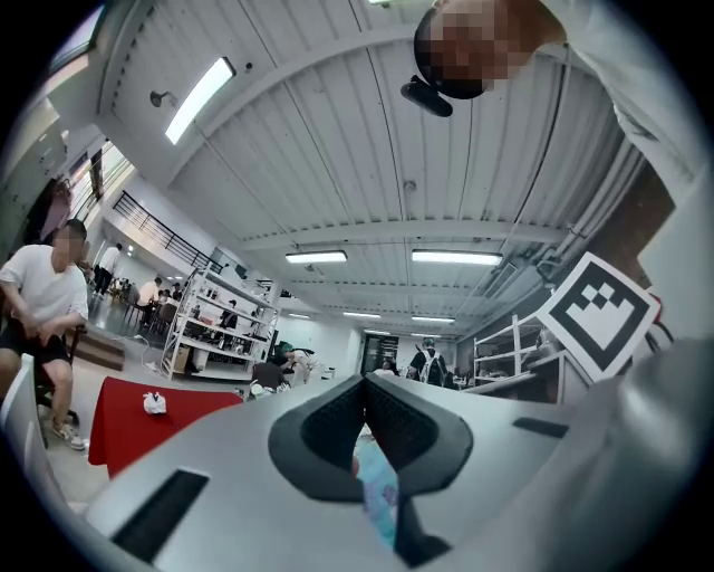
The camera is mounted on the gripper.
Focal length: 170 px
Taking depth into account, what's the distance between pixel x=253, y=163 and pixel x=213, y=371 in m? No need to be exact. 3.4m
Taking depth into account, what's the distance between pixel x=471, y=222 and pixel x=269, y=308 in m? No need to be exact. 4.4m
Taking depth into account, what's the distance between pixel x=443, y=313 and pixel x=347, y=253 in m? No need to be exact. 3.4m
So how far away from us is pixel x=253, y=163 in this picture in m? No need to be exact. 1.5m
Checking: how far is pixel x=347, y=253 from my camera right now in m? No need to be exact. 3.1m
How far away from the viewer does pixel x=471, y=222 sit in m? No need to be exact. 1.8m
